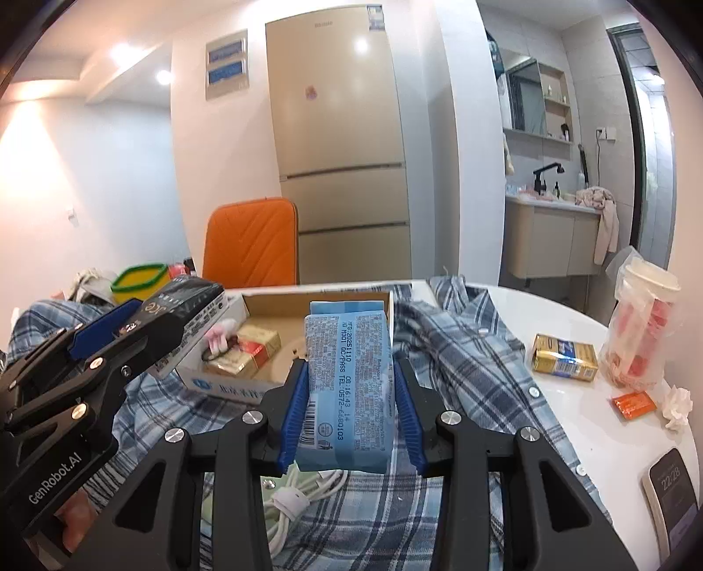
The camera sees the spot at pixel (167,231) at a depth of 266.0 cm.
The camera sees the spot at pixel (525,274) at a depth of 122.4 cm.
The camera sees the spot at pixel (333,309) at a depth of 13.9 cm.
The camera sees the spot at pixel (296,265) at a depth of 55.7 cm.
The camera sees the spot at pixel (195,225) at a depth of 161.5 cm.
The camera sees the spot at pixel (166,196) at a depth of 257.1 cm.
